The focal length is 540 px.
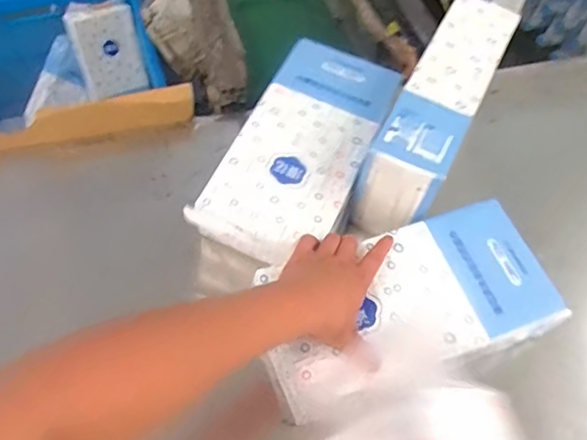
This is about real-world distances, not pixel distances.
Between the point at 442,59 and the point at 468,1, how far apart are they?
131 mm

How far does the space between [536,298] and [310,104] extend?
36.3cm

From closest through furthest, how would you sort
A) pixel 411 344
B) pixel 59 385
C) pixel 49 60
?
pixel 59 385
pixel 411 344
pixel 49 60

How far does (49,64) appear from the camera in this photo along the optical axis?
1470 mm

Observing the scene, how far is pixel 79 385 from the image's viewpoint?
0.313 meters

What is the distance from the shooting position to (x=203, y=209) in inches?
24.92

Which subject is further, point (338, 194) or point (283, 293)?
point (338, 194)

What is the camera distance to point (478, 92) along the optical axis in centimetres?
65.6

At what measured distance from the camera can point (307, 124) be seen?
70.1 cm

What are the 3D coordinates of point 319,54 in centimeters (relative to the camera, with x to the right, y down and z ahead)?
(3.6, -23.0, 75.5)

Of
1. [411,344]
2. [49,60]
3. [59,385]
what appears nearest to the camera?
[59,385]

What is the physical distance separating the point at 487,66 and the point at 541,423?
1.469 feet

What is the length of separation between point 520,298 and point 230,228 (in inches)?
13.07

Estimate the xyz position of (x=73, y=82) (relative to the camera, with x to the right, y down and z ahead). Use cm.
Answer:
(-59.6, -37.2, 147.4)

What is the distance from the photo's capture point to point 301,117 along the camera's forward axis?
27.82 inches

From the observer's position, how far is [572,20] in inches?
59.64

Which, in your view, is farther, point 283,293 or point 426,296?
point 426,296

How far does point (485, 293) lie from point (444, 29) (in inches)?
13.72

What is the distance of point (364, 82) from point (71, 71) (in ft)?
3.340

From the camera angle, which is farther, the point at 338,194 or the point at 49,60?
the point at 49,60

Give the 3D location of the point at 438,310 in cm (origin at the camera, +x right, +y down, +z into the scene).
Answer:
(15.4, 9.6, 57.7)

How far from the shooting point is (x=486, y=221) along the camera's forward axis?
639 millimetres

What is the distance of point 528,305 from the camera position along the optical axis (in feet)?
1.935
